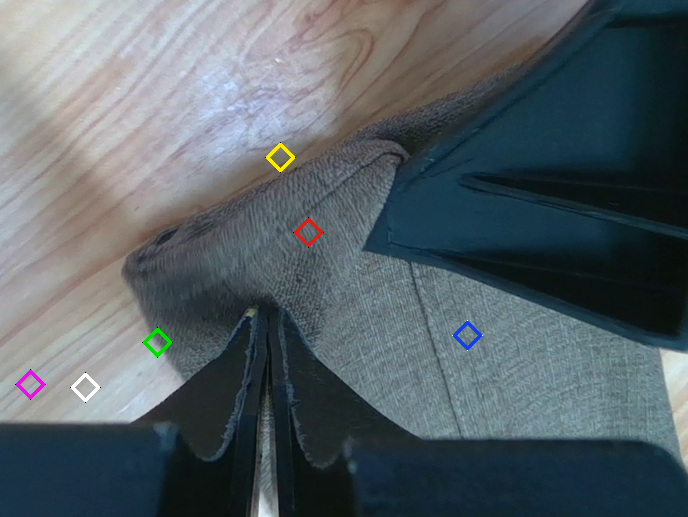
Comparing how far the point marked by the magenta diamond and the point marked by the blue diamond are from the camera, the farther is the point marked by the blue diamond.
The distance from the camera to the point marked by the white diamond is 15.0cm.
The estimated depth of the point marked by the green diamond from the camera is 15.2cm.
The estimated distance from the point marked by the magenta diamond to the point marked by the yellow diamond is 9.0cm.
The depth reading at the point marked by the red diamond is 14.7cm.
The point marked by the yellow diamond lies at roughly 15.4cm from the camera.
